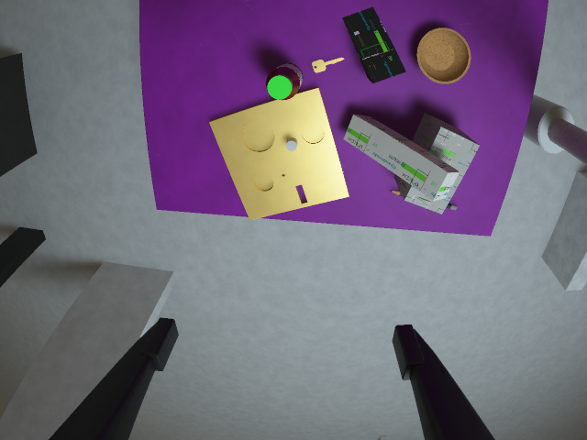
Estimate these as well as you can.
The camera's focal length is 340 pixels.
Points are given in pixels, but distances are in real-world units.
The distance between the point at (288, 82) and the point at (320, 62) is 11.4 centimetres.
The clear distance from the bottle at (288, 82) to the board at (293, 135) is 0.5 centimetres.
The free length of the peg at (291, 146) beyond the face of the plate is 1.7 centimetres.
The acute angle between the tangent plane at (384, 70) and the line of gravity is 59°.
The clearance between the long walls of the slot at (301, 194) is 1.1 centimetres.
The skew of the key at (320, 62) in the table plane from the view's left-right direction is 19°.
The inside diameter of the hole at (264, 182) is 3.3 centimetres.
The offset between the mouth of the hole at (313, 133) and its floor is 0.4 centimetres.
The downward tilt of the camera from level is 59°.
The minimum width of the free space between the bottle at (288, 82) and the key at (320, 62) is 1.8 centimetres.
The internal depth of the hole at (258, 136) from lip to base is 0.6 centimetres.
